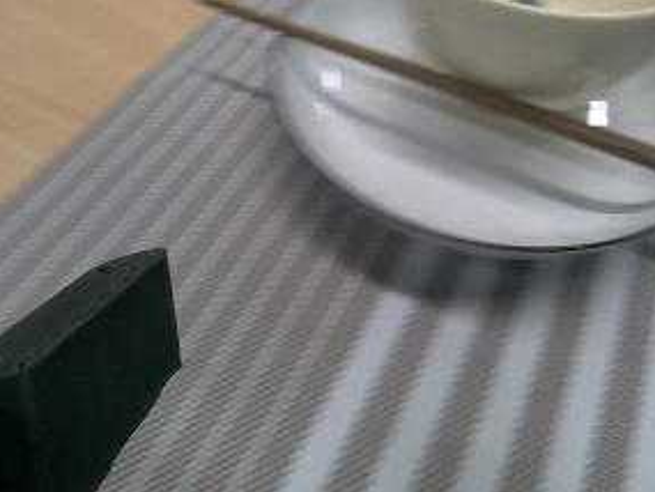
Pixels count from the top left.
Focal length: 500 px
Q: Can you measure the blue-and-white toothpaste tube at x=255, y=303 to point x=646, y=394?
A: Not visible.
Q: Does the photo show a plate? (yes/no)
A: Yes.
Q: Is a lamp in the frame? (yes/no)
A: No.
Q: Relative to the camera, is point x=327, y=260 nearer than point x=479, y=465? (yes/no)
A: No.
